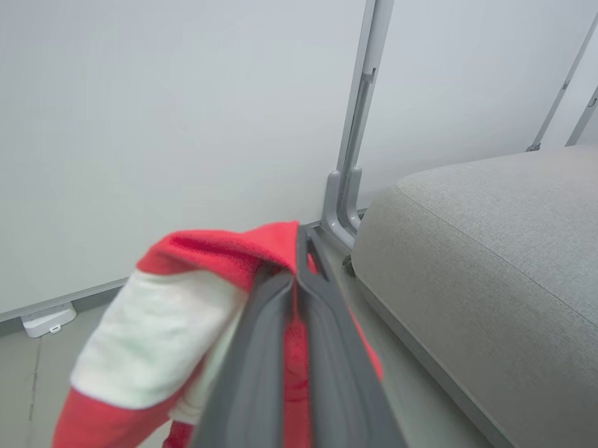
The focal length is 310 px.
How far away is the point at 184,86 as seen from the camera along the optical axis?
533mm

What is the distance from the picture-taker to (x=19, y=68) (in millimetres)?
409

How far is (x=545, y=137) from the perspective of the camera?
1.234 metres

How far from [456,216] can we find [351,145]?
40.3cm

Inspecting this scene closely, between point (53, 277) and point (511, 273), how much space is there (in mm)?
802

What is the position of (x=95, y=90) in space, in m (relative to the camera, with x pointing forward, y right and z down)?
(0.470, -0.322, -0.212)

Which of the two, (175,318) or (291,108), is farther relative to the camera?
(291,108)

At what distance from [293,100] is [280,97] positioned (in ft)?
0.106

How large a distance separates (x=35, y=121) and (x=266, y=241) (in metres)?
0.558

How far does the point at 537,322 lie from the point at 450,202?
222 millimetres

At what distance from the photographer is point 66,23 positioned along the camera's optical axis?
16.07 inches

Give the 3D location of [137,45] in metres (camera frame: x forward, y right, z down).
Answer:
(0.466, -0.254, -0.282)

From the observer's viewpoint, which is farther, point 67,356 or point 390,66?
point 390,66

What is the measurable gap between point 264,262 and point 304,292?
0.016 metres

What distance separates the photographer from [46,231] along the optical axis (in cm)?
54.6

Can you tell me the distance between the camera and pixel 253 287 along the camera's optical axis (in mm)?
85

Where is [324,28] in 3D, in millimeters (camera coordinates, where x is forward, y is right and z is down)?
(604, 53, -401)

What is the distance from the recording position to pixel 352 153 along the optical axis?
2.756ft

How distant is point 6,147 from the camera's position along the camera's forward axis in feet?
1.477

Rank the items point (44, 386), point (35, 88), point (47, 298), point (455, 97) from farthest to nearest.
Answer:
point (455, 97), point (47, 298), point (44, 386), point (35, 88)

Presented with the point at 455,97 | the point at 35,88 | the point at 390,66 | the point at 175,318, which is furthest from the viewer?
the point at 455,97

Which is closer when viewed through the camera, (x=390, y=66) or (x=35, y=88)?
(x=35, y=88)

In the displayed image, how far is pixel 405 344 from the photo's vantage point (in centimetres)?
62.6
